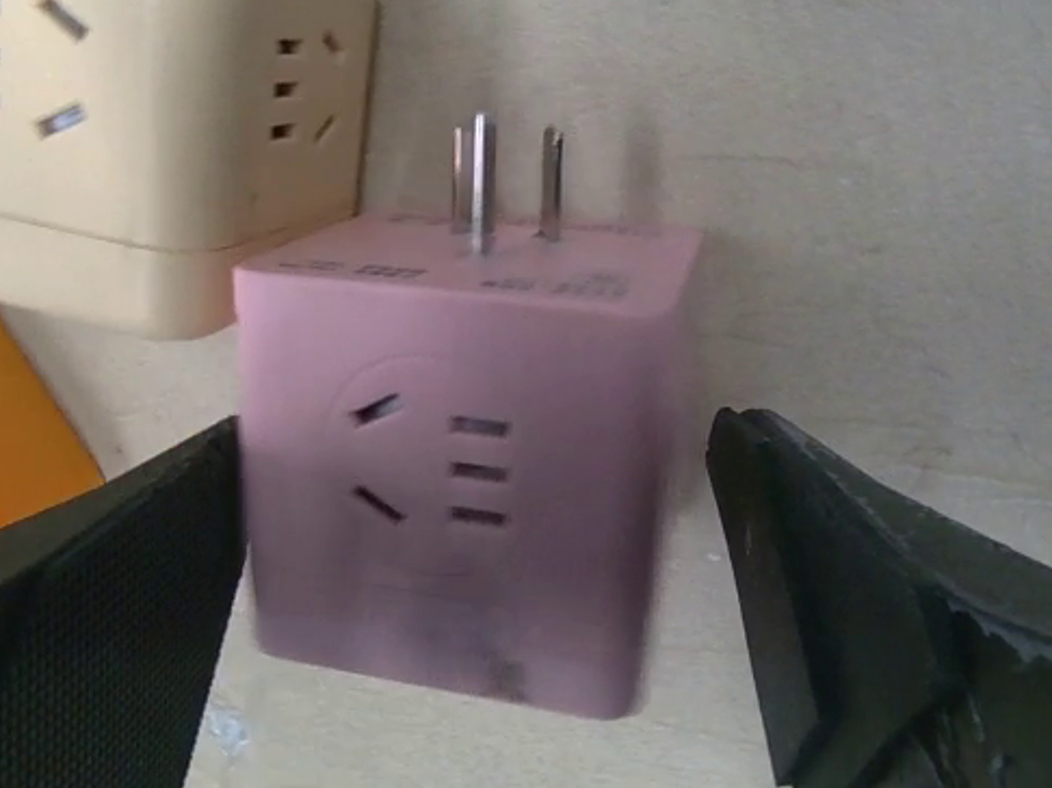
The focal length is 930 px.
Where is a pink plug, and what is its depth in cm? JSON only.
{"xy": [466, 427], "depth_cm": 12.1}
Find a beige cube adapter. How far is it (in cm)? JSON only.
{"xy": [128, 55], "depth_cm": 12.1}
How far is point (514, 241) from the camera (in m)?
0.15
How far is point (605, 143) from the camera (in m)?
0.17
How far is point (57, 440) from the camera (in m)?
0.20
